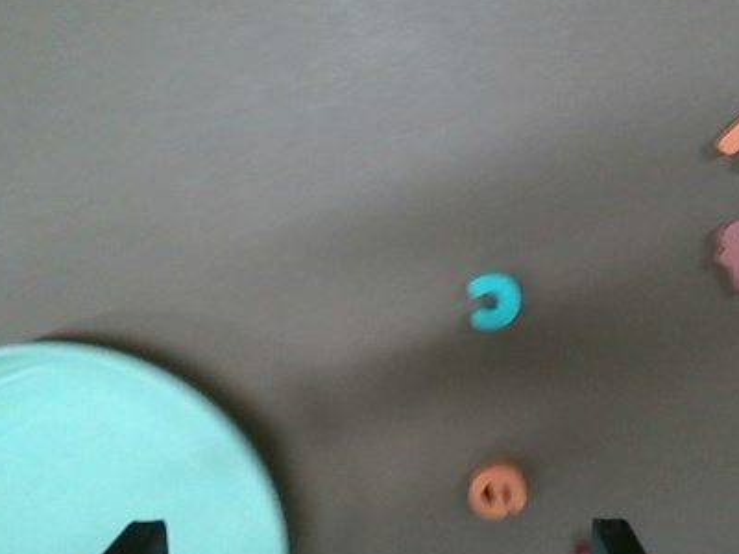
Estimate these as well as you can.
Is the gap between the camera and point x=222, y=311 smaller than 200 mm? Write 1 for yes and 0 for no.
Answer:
0
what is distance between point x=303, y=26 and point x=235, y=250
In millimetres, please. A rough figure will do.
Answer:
101
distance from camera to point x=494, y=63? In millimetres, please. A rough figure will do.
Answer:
298
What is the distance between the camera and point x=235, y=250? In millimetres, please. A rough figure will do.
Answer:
325
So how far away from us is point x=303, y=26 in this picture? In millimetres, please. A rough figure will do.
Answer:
302
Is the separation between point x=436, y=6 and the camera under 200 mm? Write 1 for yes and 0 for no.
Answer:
0
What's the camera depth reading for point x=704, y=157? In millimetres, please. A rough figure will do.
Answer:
297
